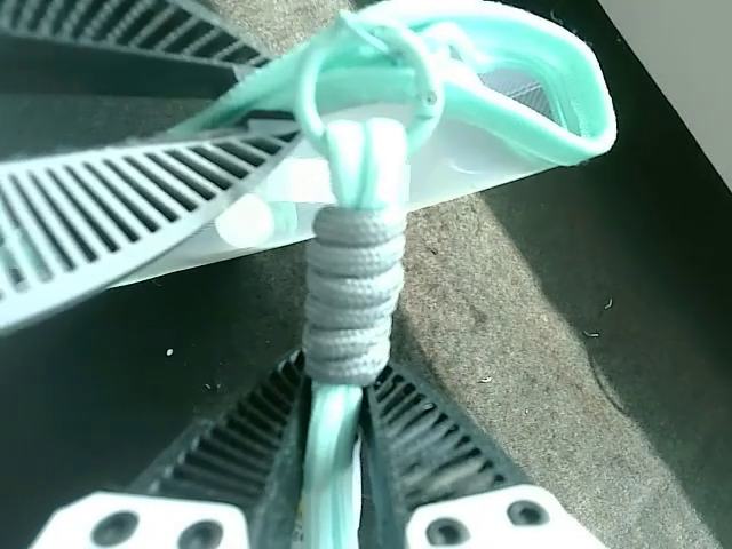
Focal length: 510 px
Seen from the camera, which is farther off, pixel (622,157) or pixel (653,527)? Pixel (622,157)
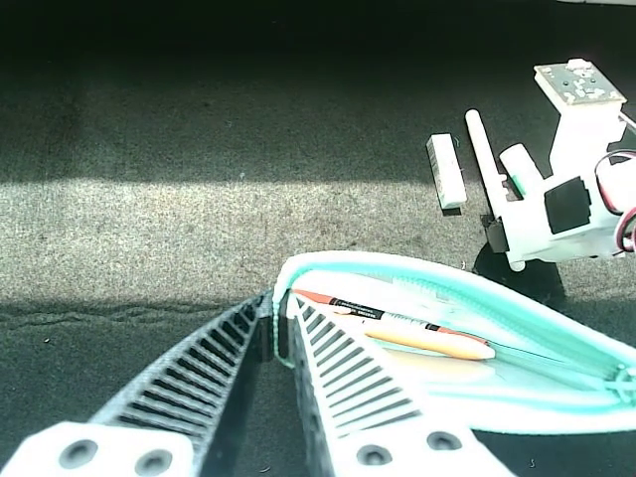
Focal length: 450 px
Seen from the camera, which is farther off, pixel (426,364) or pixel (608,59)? Pixel (608,59)
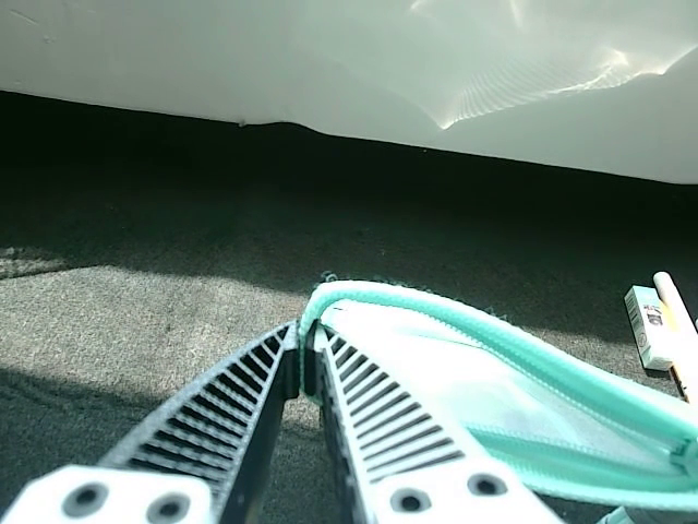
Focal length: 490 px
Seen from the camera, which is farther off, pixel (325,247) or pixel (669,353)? Pixel (325,247)
